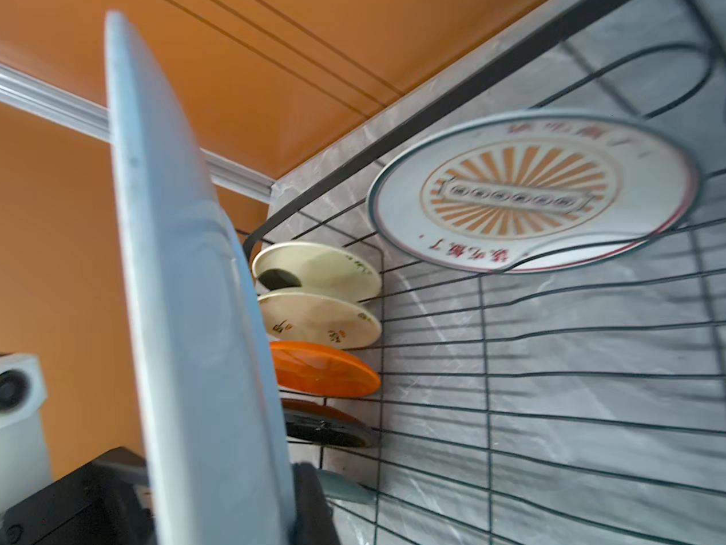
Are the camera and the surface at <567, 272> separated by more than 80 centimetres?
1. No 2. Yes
1
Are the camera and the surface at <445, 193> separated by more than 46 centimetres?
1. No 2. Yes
1
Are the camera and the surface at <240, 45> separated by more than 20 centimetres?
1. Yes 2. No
1
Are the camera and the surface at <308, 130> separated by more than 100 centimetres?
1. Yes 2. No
2
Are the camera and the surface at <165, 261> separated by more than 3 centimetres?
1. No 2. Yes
2
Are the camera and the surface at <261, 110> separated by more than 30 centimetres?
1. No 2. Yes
2
